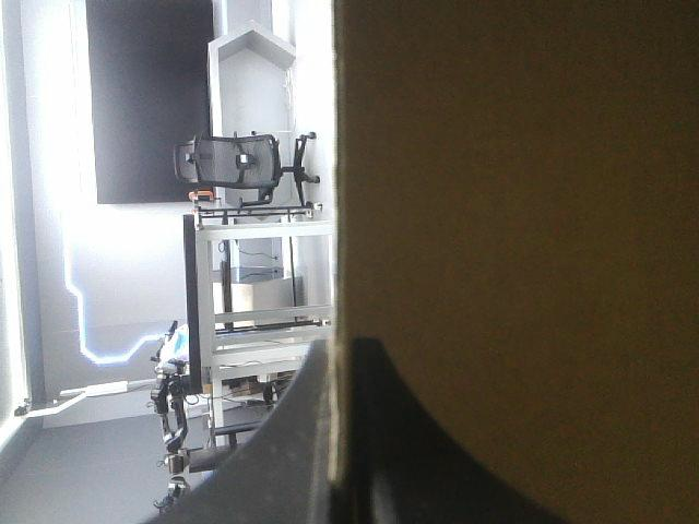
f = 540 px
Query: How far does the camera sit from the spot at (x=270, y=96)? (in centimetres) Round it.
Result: I'd estimate 385 cm.
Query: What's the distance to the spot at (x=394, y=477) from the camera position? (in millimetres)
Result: Depth: 68 mm.
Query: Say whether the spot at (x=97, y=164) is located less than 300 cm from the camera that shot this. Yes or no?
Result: no
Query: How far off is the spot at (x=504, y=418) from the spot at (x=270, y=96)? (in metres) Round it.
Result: I'd say 3.89 m.
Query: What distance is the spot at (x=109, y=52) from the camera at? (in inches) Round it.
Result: I'd say 137 in.
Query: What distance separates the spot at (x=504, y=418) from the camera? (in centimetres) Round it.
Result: Depth: 14 cm.
